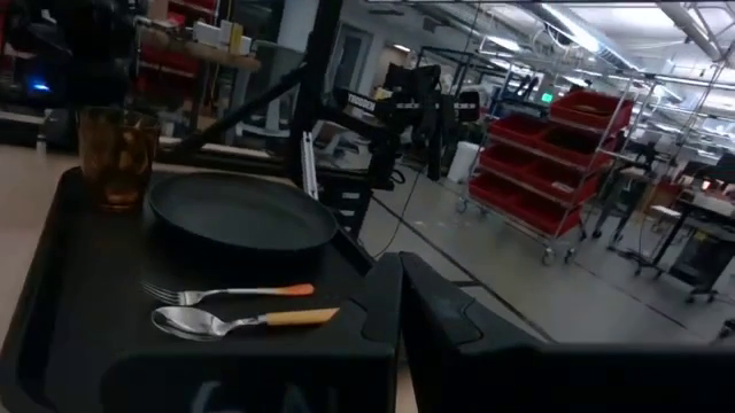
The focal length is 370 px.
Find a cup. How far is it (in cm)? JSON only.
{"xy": [118, 131], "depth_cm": 43.6}
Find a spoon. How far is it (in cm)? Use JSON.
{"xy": [190, 322], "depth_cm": 32.3}
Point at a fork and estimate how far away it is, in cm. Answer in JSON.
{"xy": [169, 297], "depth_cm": 34.8}
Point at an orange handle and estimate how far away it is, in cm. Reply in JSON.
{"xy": [304, 317], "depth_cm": 37.5}
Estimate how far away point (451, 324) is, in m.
0.066
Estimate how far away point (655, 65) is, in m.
4.902
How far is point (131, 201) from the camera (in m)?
0.477
